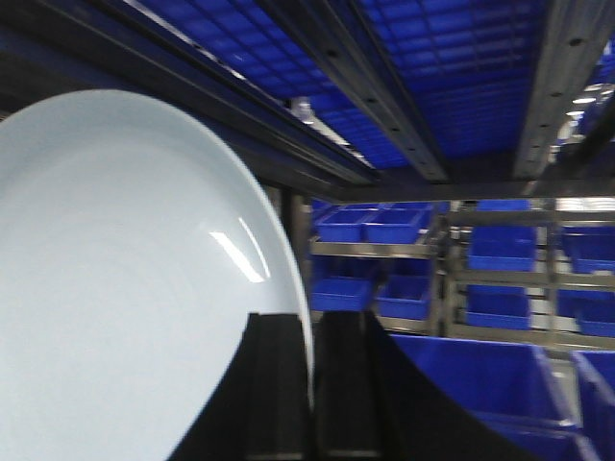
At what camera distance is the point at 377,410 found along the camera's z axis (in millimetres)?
81

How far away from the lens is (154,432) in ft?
0.611

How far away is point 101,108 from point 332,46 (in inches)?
8.15

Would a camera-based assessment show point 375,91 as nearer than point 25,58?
No

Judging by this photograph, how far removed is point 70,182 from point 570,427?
1.861ft

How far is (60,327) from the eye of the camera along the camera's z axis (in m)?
0.183

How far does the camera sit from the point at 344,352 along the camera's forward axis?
3.73 inches

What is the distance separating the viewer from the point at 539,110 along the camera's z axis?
490mm

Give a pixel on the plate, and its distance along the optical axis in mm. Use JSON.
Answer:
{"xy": [125, 288], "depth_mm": 180}

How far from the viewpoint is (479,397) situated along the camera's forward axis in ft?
3.313

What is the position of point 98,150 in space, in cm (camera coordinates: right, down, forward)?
(-8.4, -2.6, 19.5)

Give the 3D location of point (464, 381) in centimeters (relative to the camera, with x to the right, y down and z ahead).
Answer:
(33.8, 36.0, 103.4)

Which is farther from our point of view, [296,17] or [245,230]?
[296,17]

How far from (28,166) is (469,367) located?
1027 millimetres

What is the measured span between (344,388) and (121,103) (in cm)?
15.8

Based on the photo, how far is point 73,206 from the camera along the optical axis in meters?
0.184

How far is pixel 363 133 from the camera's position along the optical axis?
748 mm

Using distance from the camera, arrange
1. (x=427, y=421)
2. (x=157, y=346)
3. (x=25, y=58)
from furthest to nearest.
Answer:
(x=25, y=58)
(x=157, y=346)
(x=427, y=421)
